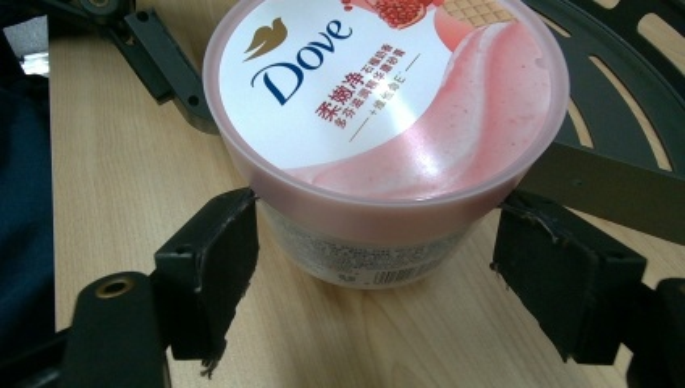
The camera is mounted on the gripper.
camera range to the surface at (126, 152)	19.6 cm
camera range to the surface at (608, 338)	6.6 cm
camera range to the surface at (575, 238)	6.8 cm
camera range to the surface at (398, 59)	8.0 cm
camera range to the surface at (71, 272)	16.1 cm
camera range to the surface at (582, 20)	25.9 cm
